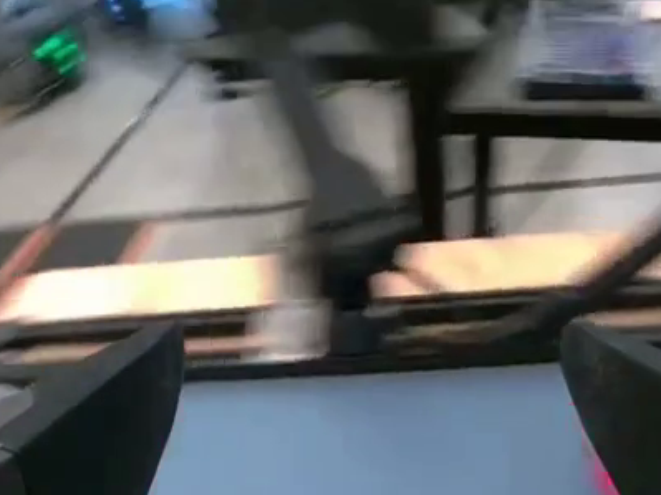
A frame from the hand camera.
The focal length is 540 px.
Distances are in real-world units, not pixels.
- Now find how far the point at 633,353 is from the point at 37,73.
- ~406.0 centimeters.
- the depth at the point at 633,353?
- ~8.7 centimeters.
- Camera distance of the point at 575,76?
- ~65.9 centimeters.
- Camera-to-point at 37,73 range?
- ~345.2 centimeters.
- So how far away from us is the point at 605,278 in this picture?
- ~39.7 centimeters.
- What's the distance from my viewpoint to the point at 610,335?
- ~9.7 centimeters.
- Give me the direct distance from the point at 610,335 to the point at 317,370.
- ~35.5 centimeters.
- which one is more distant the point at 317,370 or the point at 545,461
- The point at 317,370.
